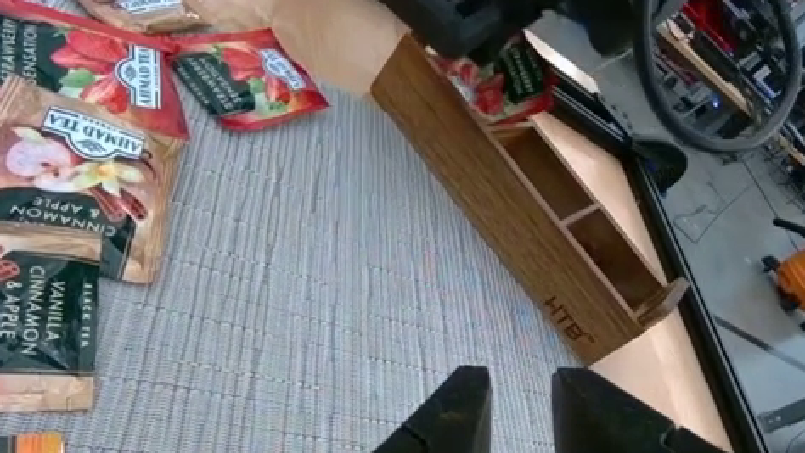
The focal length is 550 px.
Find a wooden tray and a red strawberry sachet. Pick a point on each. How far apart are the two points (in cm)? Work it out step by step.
Wooden tray: pixel (554, 236), depth ≈ 33.7 cm
Red strawberry sachet: pixel (94, 61), depth ≈ 24.1 cm
Offset across the image ≈ 23.0 cm
Depth offset = 33.7 − 24.1 = 9.6 cm
Straight-line distance = √(offset across the image² + depth offset²) = √(23.0² + 9.6²) = 24.9 cm
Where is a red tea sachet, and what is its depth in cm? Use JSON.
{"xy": [508, 87], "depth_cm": 37.5}
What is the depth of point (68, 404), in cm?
16.7
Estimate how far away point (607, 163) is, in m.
0.595
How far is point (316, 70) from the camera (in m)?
0.354
